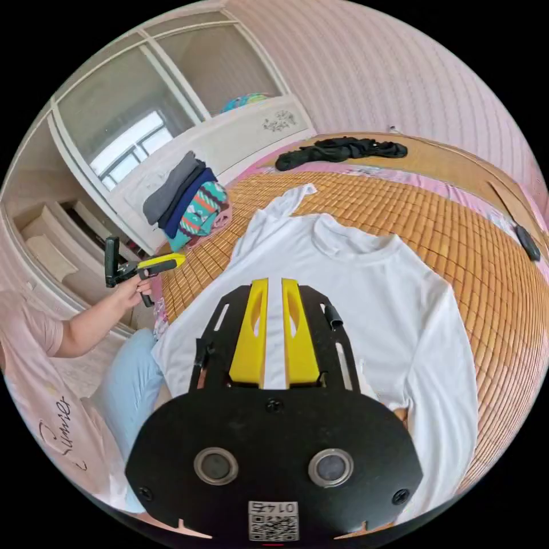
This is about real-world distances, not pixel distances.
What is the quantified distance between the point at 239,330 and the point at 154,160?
4.856 ft

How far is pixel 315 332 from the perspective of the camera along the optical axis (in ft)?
0.248

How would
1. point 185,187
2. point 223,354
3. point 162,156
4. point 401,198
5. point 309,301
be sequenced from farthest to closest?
1. point 162,156
2. point 185,187
3. point 401,198
4. point 309,301
5. point 223,354

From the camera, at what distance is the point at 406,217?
1.037 feet

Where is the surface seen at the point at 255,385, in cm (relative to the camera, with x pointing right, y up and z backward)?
(-0.8, -4.3, -5.6)

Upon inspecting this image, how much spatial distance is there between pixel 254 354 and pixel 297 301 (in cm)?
4.1

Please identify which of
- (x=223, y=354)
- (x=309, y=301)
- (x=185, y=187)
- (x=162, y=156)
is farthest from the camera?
(x=162, y=156)

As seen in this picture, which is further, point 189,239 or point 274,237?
point 189,239

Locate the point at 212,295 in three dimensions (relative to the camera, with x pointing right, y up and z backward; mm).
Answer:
(-176, -46, -428)

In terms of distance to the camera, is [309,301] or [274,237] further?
[274,237]

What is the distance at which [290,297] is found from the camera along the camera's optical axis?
10.1 centimetres

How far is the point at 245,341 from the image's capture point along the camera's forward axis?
0.072 meters

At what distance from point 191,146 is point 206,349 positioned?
1.514 m

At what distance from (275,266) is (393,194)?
0.439 metres

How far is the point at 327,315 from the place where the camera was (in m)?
0.084

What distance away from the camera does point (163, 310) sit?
0.526 metres

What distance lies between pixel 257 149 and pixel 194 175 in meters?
1.029

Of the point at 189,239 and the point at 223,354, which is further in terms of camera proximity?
the point at 189,239

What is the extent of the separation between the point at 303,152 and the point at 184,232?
811 millimetres

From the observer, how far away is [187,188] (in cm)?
53.5

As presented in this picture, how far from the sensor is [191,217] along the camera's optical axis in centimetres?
58.5

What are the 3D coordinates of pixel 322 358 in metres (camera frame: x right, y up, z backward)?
(0.021, -0.035, -0.064)

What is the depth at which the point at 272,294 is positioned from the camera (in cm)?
34.7
